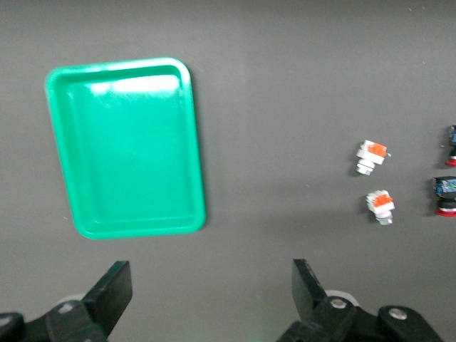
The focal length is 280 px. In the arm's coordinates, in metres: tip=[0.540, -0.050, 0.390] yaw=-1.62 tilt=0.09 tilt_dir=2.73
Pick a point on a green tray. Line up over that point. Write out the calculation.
Green tray: at (128, 149)
Where the gripper would land: (231, 171)
Error right in the image ~ -0.204 m
Error up in the image ~ 0.047 m
Image right, in the arm's axes = (cos(yaw), sin(yaw)) = (cos(-1.62), sin(-1.62)) = (-0.049, -0.999)
Image up, in the arm's axes = (-sin(yaw), cos(yaw)) = (0.999, -0.049)
Move = error right * image right + error up * image up = -0.204 * (-0.049, -0.999) + 0.047 * (0.999, -0.049) = (0.057, 0.201) m
New position = tip + move = (0.540, -0.050) + (0.057, 0.201) = (0.597, 0.151) m
Distance to move = sqrt(0.057**2 + 0.201**2) = 0.209 m
Lined up before the move (within 0.02 m)? 0.209 >= 0.02, so no
